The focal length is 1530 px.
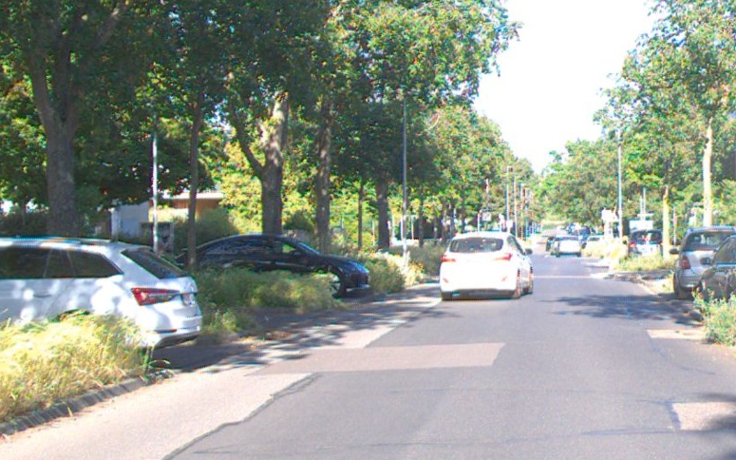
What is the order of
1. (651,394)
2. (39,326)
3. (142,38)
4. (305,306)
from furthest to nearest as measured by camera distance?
1. (305,306)
2. (142,38)
3. (39,326)
4. (651,394)

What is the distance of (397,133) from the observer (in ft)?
189

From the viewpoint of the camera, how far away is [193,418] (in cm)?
1345

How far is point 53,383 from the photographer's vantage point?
14310mm

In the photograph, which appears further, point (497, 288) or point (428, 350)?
point (497, 288)

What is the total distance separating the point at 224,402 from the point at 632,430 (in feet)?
15.3

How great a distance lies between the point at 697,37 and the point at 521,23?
10895 millimetres

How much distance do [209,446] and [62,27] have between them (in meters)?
15.3

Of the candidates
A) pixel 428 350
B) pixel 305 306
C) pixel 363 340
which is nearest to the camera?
pixel 428 350

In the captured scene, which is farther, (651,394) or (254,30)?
(254,30)

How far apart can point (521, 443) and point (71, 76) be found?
1608cm

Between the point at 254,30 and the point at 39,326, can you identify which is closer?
the point at 39,326

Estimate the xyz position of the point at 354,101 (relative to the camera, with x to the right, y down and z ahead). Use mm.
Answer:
(-394, -3964, 49993)

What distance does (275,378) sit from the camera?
1675cm

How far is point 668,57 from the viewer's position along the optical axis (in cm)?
3886

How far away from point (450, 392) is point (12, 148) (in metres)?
28.6

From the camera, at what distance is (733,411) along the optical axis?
12265 mm

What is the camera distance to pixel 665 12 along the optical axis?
40.2 metres

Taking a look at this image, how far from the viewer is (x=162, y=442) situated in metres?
11.9

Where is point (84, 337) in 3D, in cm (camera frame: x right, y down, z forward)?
(-275, 101, 1570)

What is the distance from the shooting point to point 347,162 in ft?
187

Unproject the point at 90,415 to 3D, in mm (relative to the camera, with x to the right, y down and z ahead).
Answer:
(-2450, 1584, 14265)

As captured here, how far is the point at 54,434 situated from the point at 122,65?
1226cm
